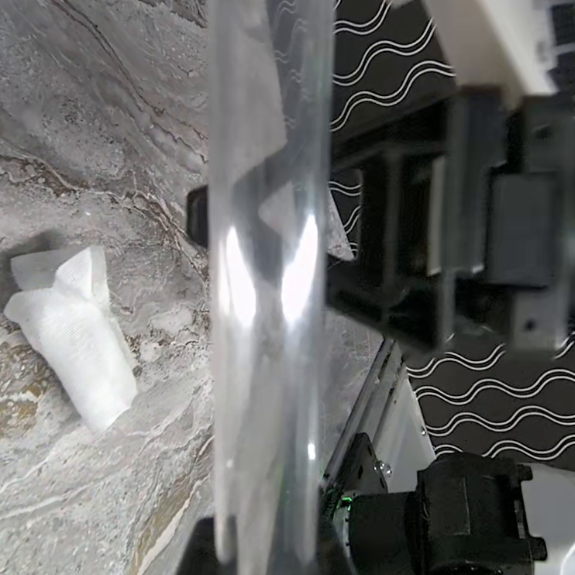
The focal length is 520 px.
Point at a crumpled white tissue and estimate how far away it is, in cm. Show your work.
Location: (74, 333)
Endpoints: (45, 252), (95, 429)
Apparent size = sqrt((95 - 45)^2 + (429 - 252)^2) = 184 px
Real size: about 8.4 cm
Depth = focal length * real size / apparent size = 520 * 8.4 / 184 = 23.7 cm
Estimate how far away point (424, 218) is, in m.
0.150
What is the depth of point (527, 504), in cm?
35.2
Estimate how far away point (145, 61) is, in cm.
37.1
